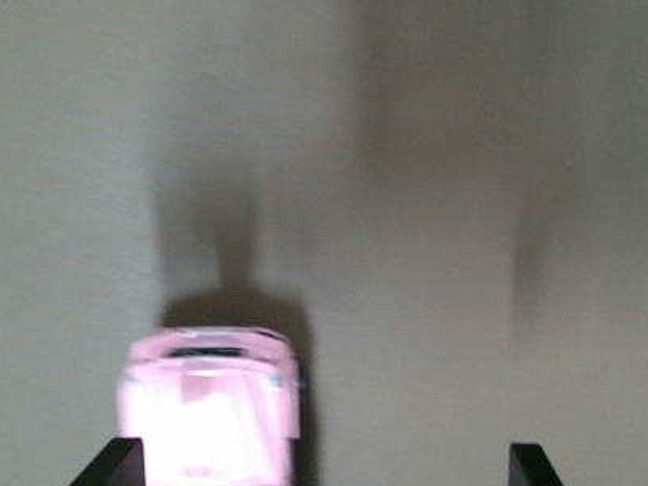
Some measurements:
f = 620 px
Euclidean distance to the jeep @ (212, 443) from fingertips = 3.9 cm
